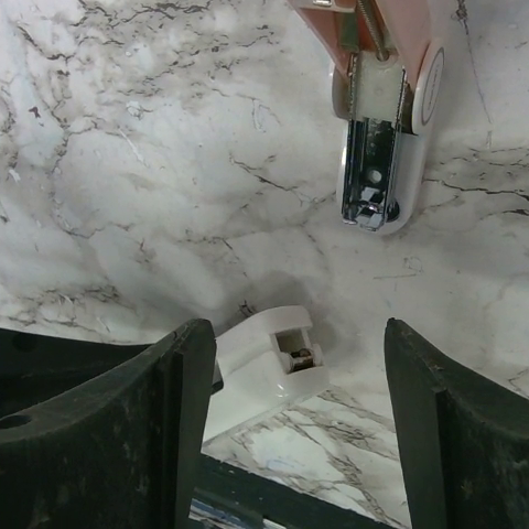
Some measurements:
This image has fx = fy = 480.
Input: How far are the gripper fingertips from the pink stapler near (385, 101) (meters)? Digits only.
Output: 0.072
